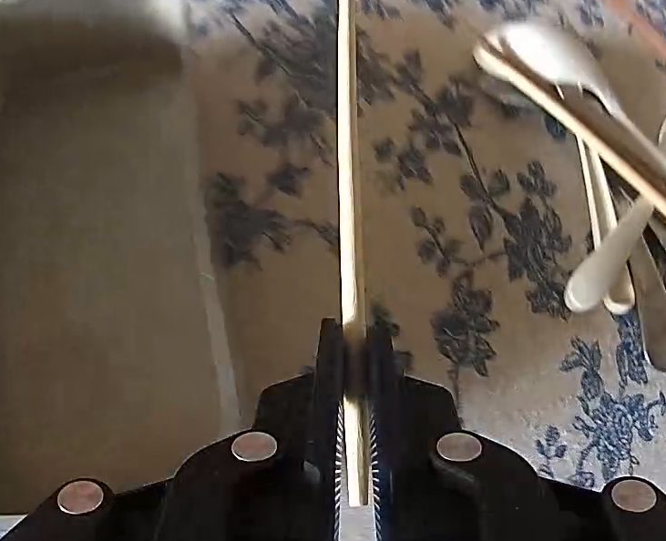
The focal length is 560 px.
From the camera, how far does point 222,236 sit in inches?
8.37

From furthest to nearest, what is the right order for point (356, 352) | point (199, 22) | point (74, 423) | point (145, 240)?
1. point (199, 22)
2. point (145, 240)
3. point (74, 423)
4. point (356, 352)

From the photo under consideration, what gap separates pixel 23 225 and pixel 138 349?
3.14 inches

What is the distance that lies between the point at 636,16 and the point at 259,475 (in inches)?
13.26

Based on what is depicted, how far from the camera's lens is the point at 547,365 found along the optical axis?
190 millimetres

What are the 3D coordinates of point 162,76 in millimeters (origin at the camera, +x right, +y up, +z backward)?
(-82, 90, -248)

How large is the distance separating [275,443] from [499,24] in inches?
10.38

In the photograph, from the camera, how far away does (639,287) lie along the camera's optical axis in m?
0.20

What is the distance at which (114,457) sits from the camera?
0.17m

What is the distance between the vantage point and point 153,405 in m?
0.18

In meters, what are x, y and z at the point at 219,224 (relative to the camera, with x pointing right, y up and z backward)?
(-0.044, 0.017, -0.215)

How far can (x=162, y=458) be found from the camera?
176mm

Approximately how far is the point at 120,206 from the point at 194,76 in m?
0.08

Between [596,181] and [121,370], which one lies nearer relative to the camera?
[121,370]

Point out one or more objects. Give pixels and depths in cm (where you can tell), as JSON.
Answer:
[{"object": "pale chopstick", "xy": [350, 126]}, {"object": "grey tray", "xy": [193, 217], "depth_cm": 21.6}]

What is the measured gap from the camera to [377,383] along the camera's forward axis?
0.10 meters

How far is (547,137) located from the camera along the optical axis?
0.775 feet

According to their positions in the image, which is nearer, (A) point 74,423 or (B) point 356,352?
(B) point 356,352
